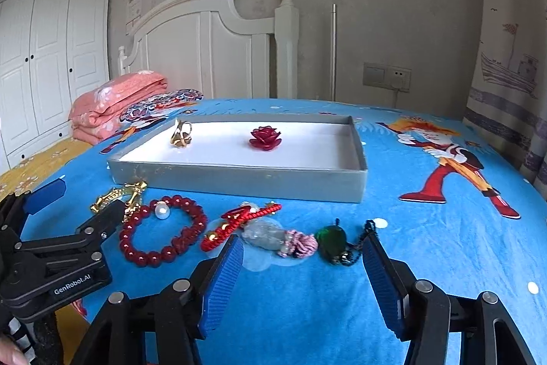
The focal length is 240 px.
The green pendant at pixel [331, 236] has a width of 2.2 cm.
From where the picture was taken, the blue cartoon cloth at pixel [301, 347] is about 9.8 cm away.
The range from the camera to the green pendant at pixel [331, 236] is 16.2 cm.
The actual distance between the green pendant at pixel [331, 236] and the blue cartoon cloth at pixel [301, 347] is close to 8.1 cm.
